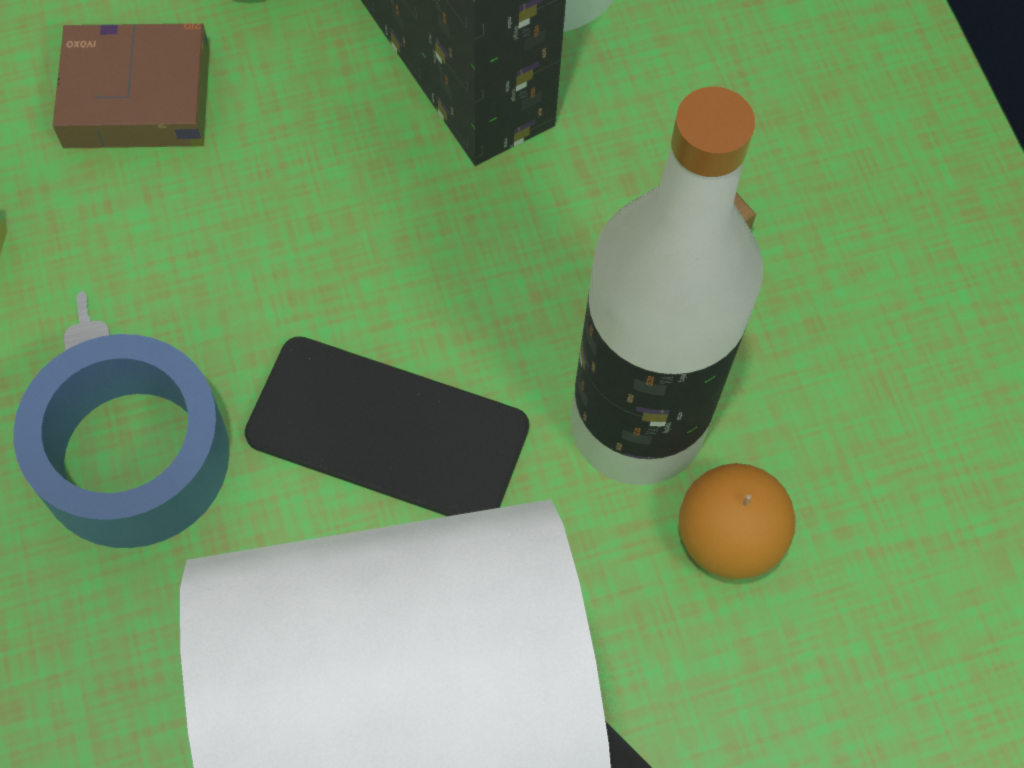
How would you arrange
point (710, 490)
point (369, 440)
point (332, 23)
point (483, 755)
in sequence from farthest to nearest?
point (332, 23)
point (369, 440)
point (710, 490)
point (483, 755)

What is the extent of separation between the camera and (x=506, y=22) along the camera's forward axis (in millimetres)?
800

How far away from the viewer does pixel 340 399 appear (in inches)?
33.07

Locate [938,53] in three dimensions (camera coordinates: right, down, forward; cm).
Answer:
(26.9, -20.9, 95.3)

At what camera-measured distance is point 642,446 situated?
0.779m

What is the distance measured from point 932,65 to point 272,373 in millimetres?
456

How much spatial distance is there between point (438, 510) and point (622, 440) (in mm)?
111

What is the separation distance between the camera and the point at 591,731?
42.8 centimetres

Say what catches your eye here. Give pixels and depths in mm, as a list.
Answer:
- phone (387,429): 833 mm
- bottle (669,302): 648 mm

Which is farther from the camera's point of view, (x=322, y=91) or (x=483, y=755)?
(x=322, y=91)

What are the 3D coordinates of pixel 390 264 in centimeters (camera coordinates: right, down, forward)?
(-7.1, -7.0, 88.4)

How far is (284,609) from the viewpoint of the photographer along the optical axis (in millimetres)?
435

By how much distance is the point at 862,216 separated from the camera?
904mm

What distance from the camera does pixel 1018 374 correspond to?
86.4 centimetres

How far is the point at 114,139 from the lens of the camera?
904 millimetres

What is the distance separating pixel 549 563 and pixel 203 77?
56.7 centimetres

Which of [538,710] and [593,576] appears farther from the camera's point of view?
[593,576]

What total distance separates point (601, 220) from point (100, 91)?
30.8 cm
